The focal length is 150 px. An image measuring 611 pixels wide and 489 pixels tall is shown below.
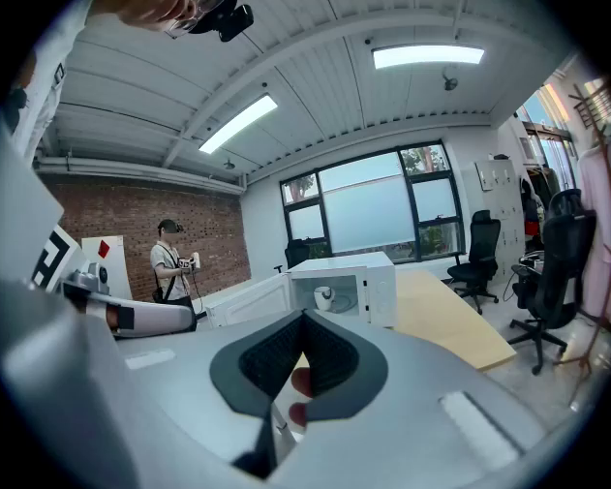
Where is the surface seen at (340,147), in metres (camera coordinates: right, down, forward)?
(0.630, -1.755, 2.327)

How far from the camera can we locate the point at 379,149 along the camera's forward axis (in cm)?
226.4

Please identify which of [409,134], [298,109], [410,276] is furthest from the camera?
[409,134]

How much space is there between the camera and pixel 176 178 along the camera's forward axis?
6.265 feet

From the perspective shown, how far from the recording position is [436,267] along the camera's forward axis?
6.626 ft

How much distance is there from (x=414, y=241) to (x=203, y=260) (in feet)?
13.083

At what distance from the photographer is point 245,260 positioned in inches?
137.46

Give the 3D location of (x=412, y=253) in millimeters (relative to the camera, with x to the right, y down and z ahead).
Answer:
(1922, 161, 2275)

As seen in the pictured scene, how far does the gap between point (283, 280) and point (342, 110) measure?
2.403m

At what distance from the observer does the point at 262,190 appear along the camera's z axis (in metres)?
3.243

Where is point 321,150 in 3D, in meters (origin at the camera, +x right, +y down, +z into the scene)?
(0.301, -1.729, 2.409)

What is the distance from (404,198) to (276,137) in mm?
2443

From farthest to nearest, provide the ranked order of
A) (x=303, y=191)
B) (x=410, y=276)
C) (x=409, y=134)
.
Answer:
1. (x=303, y=191)
2. (x=409, y=134)
3. (x=410, y=276)

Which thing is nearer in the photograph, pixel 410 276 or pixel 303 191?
pixel 410 276

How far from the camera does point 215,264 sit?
2.781m

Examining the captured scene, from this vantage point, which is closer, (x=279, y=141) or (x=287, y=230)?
(x=279, y=141)

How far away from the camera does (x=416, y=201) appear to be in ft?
7.034

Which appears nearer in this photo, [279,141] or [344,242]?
[279,141]

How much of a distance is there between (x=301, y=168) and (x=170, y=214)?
2672 millimetres

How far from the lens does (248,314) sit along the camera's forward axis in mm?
428

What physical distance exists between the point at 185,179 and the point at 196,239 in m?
1.138

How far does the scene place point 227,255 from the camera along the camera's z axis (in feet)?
10.022

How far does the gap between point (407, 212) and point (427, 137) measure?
4.778 feet
